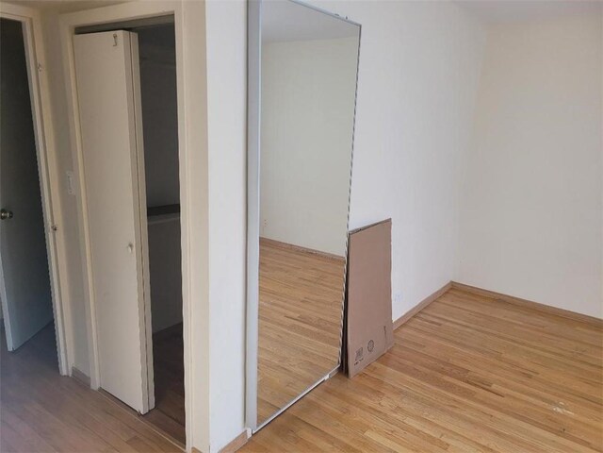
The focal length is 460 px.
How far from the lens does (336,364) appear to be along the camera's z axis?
9.54ft

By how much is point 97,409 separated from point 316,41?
223 centimetres

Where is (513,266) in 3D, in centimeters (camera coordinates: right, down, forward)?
(192, 36, 420)

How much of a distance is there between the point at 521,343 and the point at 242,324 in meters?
2.36

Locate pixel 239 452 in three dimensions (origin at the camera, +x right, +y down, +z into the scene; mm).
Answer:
(-295, 1080, 2217)

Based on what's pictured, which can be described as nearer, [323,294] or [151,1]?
[151,1]

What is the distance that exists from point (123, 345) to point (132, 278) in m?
0.41

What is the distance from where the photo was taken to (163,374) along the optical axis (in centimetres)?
285

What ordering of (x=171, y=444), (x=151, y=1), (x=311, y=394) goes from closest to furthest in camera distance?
1. (x=151, y=1)
2. (x=171, y=444)
3. (x=311, y=394)

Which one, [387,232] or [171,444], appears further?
[387,232]

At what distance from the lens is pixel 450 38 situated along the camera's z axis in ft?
11.4

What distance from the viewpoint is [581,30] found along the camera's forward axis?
357 cm

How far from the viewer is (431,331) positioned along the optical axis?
3578 millimetres

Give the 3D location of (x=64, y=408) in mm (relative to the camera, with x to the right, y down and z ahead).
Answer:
(-1269, 971, 2480)

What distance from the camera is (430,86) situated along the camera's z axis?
3.36m

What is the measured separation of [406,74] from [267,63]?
1392 mm

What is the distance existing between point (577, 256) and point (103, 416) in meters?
3.71

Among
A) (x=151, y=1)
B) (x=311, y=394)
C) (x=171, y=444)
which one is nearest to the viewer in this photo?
(x=151, y=1)

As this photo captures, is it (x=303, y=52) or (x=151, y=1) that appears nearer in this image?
(x=151, y=1)

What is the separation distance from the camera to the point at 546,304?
160 inches

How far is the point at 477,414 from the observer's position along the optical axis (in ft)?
8.49

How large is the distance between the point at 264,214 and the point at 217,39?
0.78 metres

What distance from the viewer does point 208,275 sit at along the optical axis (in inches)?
75.5
